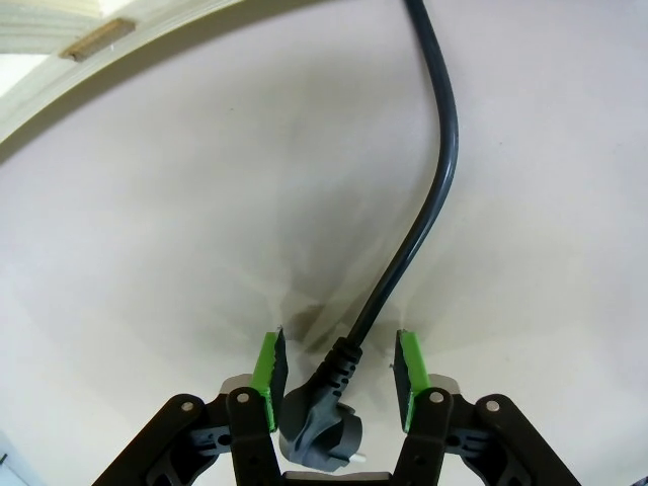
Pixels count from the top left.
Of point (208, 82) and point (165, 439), point (208, 82) is lower.
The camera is 13.7 cm above the table.
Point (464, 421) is 6.6 cm above the table.
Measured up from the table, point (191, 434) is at 7.7 cm.
